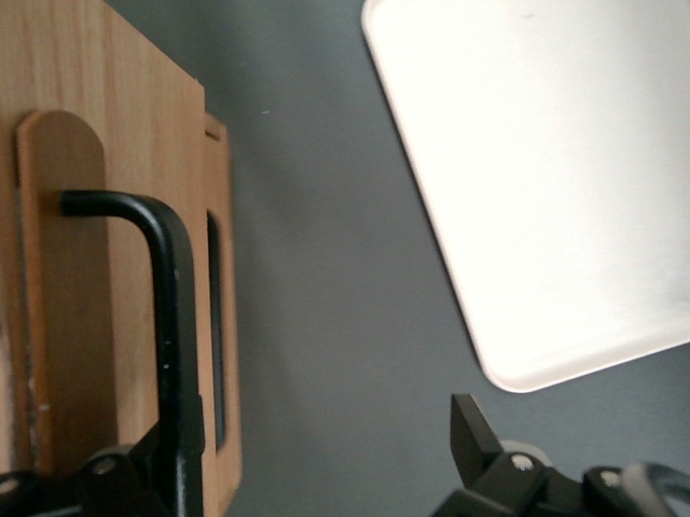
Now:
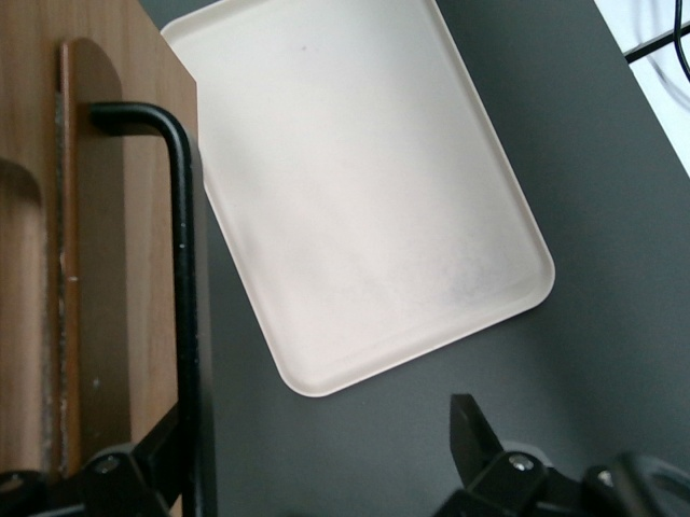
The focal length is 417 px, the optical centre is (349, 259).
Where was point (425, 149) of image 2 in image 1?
[656, 140]
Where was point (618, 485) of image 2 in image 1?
on the gripper
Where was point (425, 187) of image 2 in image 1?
[651, 183]
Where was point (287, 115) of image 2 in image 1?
[505, 96]
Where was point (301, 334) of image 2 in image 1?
[505, 330]
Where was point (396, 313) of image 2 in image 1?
[605, 314]
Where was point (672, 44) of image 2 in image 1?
out of view
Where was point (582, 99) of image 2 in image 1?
out of view
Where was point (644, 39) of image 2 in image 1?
out of view
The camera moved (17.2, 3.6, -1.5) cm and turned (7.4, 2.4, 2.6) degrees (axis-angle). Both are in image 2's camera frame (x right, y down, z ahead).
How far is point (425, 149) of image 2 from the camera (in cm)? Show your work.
In image 1: (656, 140)
Lens distortion: small
Without the rotation = (656, 140) rotated by (-7.4, -2.4, -2.6) degrees = (617, 186)
Parallax in x = 617 - 425 = 192 px
Pixels from centre = 617 - 349 = 268 px
Depth = (focal length * move right - pixels from centre * move ahead) / parallax = (417 * 17.2 - 268 * (-1.5)) / 192 = (7172.4 - (-402)) / 192 = 7574.4 / 192 = 39.4 cm
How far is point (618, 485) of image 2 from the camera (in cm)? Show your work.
In image 1: it moves with the camera, so can't triangulate
Depth ≈ 8.6 cm
